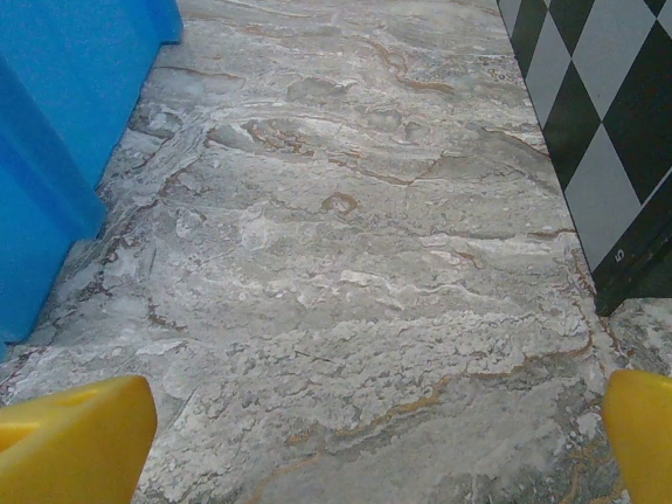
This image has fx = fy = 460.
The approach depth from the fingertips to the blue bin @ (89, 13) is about 13.1 cm.
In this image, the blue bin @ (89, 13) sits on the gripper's left.
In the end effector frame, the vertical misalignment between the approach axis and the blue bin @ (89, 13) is 7.1 cm up.
